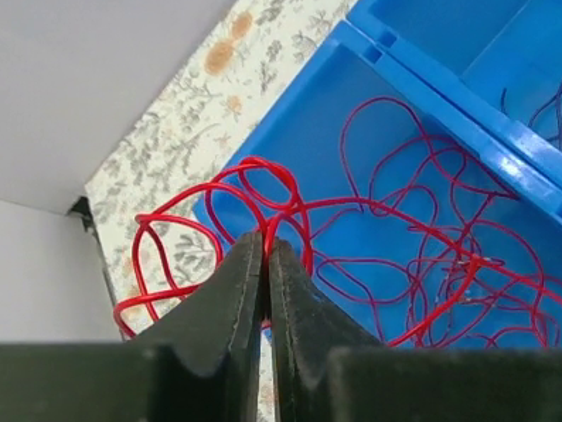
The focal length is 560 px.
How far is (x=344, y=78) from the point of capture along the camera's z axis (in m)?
0.330

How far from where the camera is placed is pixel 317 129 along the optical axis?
348mm

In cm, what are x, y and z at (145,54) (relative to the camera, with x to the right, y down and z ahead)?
(-14.6, -16.8, 58.5)

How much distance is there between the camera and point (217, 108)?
0.548 m

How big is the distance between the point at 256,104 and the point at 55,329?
0.304m

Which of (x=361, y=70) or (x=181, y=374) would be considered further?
(x=361, y=70)

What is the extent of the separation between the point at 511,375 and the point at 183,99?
1.908 feet

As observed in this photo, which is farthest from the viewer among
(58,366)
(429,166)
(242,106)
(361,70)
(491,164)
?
(242,106)

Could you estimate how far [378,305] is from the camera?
37.7cm

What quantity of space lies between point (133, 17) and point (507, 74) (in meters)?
0.370

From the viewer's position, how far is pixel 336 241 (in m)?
0.411

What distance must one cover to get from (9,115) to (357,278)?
16.02 inches

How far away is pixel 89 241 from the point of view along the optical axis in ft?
2.300

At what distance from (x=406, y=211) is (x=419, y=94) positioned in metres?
0.125

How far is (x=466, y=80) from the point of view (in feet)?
1.234

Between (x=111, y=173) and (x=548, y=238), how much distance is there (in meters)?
0.479

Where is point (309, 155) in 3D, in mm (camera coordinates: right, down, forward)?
(18, -37, 360)

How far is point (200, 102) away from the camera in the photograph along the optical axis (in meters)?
0.568

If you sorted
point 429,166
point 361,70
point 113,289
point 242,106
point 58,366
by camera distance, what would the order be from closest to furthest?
point 58,366
point 361,70
point 429,166
point 242,106
point 113,289

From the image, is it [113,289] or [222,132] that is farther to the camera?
[113,289]

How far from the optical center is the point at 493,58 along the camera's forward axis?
1.206 ft

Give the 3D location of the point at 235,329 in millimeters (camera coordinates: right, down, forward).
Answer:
(-7, 18, 85)

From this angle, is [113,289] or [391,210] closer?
[391,210]
